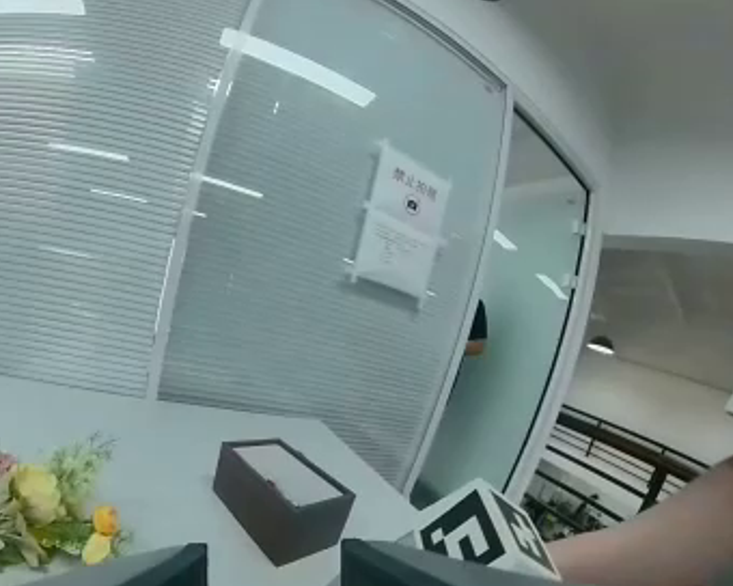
more remote of the surface at [42, 522] and the surface at [522, 455] - the surface at [522, 455]
camera proximity the surface at [242, 386] vs the surface at [481, 401] - the surface at [242, 386]
3D distance between the surface at [522, 455] and the surface at [46, 378] - 232 cm
distance camera to the surface at [249, 567] - 30 cm
camera range to the surface at [46, 378] - 59 cm
